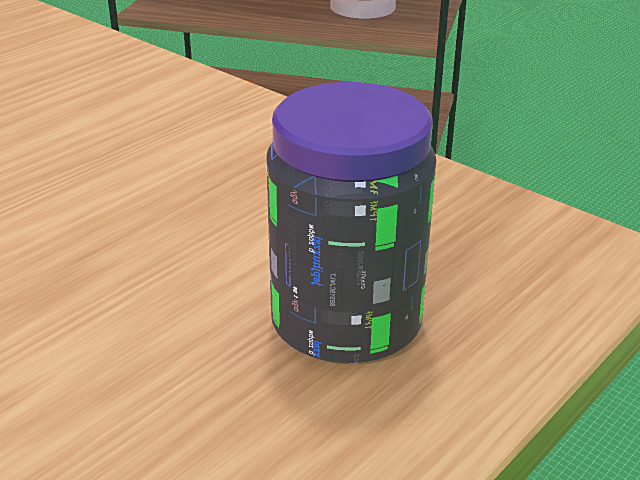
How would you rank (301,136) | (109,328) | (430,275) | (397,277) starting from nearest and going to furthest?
(301,136)
(397,277)
(109,328)
(430,275)

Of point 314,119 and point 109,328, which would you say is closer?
point 314,119

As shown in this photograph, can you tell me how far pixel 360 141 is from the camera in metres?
0.355

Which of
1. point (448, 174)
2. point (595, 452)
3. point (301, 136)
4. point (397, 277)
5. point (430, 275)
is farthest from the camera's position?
point (595, 452)

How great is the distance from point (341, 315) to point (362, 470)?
6.7 cm

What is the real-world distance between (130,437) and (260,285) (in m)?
0.116

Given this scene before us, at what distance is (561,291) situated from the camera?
45.9 cm

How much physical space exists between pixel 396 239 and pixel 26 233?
232 mm

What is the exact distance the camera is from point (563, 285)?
0.464 metres

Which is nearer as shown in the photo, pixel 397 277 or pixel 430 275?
pixel 397 277

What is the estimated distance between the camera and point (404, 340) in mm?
411

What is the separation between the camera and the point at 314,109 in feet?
1.241

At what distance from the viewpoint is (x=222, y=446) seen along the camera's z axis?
0.370 meters

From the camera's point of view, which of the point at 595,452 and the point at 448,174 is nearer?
the point at 448,174

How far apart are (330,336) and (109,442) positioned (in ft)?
0.338

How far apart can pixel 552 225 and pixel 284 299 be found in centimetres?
18.6

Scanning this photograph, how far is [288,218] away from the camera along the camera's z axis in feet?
1.231

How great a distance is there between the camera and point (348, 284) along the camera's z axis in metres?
0.380

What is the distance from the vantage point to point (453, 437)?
375 mm

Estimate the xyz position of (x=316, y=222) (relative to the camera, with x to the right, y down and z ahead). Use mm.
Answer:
(-1, -7, 367)

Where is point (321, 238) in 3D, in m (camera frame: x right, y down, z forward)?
(0.001, -0.001, 0.370)

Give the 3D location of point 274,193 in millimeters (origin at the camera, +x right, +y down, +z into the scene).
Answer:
(-19, -19, 379)
